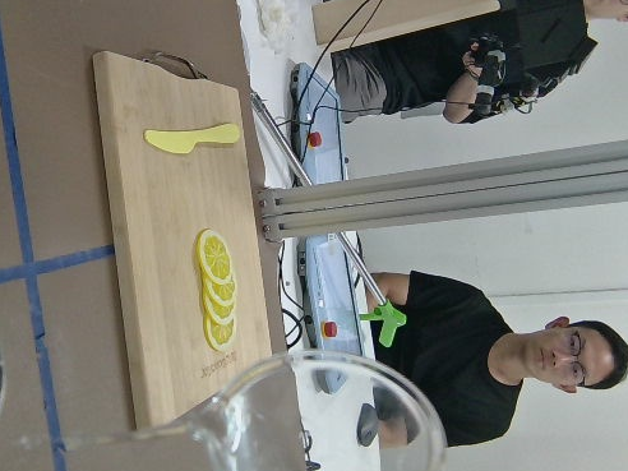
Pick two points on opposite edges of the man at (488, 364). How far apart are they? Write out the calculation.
Physical span ≈ 37.2 cm
Edge pixels: (466, 444), (502, 317)
Apparent span = √((502 - 466)² + (444 - 317)²) = 132 px
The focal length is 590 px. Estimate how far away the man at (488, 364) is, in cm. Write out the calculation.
Depth = focal length × physical span / apparent span = 590 × 37.2 / 132 = 166.3 cm
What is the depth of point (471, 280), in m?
2.51
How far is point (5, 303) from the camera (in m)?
0.41
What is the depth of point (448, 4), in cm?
124.3
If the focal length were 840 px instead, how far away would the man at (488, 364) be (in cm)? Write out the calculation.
Depth = focal length × physical span / apparent span = 840 × 37.2 / 132 = 236.7 cm
